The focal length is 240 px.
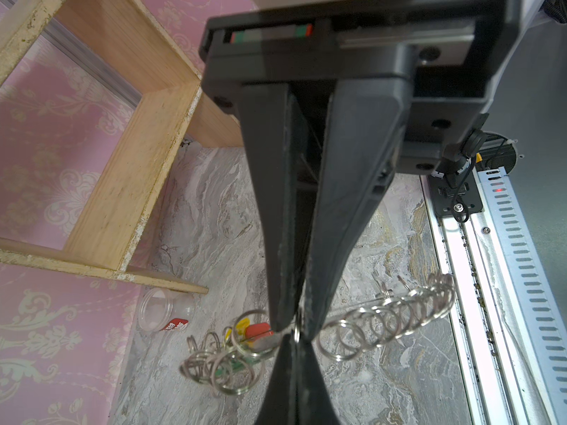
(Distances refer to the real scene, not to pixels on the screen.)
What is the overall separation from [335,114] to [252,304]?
49.7 centimetres

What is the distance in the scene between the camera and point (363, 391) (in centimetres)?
37.4

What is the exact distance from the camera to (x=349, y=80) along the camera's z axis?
0.067 meters

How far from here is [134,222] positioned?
0.425m

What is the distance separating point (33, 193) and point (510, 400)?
2.907 ft

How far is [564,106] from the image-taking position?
37.7 centimetres

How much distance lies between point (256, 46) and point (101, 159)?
73.9 cm

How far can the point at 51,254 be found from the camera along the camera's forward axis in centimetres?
36.9

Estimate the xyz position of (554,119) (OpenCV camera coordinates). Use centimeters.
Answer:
(46.2, -14.8, 37.7)

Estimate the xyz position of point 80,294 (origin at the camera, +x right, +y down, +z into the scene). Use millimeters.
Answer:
(-460, 175, 575)

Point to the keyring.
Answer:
[297, 333]

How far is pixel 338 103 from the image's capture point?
68 millimetres

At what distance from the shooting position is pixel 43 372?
50.6cm

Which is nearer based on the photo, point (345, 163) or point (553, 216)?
point (345, 163)

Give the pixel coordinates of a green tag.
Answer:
(224, 369)

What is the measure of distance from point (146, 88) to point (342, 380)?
0.701 metres

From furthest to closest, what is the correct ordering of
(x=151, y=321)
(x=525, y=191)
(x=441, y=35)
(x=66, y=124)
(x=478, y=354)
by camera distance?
(x=66, y=124), (x=151, y=321), (x=525, y=191), (x=478, y=354), (x=441, y=35)

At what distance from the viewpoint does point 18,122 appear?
0.517 m

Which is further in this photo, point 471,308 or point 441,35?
point 471,308
